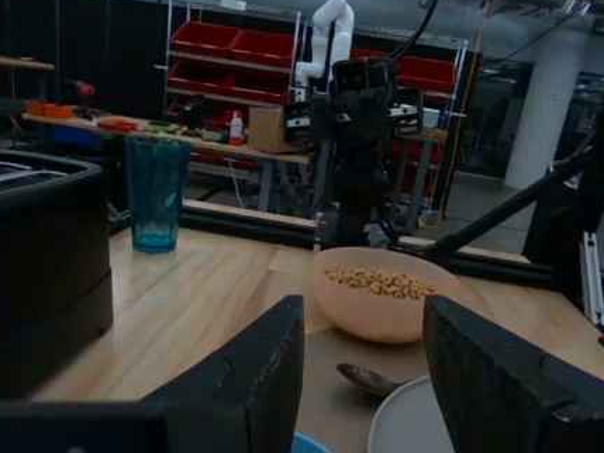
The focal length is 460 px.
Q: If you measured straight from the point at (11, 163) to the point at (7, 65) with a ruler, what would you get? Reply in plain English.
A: roughly 3.80 m
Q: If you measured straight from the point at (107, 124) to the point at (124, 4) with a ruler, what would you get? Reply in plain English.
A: roughly 1.74 m
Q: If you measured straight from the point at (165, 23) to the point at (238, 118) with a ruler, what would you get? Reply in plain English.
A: roughly 1.66 m
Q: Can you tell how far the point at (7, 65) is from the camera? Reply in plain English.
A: The depth is 3.51 m.
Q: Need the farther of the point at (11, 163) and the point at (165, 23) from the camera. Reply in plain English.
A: The point at (165, 23), I'd say.
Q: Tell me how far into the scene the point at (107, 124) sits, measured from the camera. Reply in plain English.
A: 2.92 m, roughly.
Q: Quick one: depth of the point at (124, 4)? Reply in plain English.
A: Roughly 4.06 m.
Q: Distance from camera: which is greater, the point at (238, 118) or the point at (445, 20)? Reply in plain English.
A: The point at (445, 20) sits farther back.
